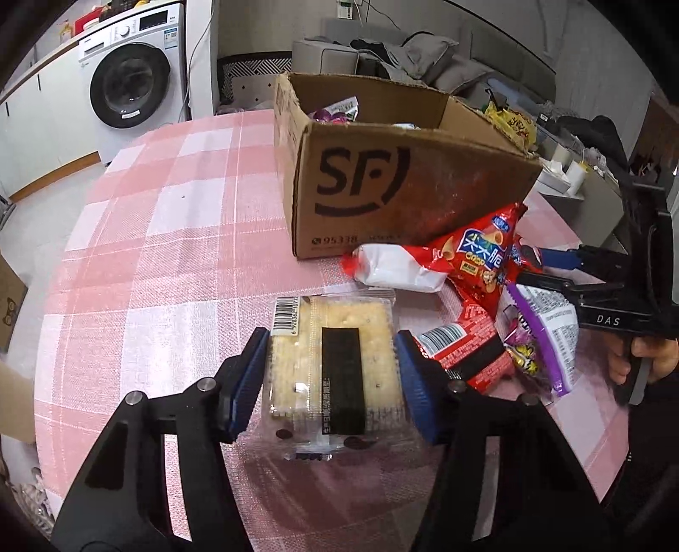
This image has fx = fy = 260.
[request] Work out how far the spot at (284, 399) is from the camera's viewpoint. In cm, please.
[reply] Maybe 9.2 cm.
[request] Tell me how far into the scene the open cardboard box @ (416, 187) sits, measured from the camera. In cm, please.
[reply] 17.5 cm.
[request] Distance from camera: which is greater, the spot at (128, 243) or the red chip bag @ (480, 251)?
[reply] The spot at (128, 243) lies farther out.
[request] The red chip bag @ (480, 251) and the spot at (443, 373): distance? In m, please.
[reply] About 0.119 m.
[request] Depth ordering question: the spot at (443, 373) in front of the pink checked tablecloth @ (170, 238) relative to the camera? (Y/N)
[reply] Y
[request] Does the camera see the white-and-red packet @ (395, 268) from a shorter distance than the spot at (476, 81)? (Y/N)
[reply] Y
